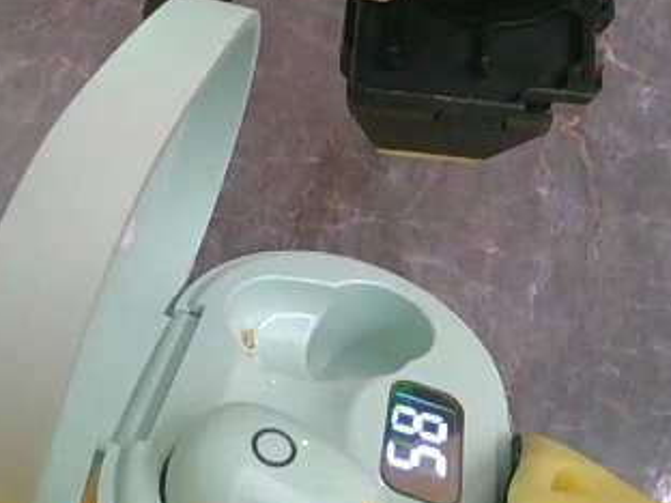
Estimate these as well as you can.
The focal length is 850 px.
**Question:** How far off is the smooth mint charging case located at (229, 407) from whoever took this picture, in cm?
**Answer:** 7.9 centimeters

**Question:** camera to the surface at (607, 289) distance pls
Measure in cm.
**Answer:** 32.1 centimeters

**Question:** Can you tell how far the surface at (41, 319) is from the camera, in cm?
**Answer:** 6.0 centimeters

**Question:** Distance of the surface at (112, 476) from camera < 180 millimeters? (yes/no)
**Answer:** Yes

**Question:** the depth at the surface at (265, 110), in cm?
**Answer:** 33.1 centimeters

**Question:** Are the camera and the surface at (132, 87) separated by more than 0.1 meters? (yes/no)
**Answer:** No

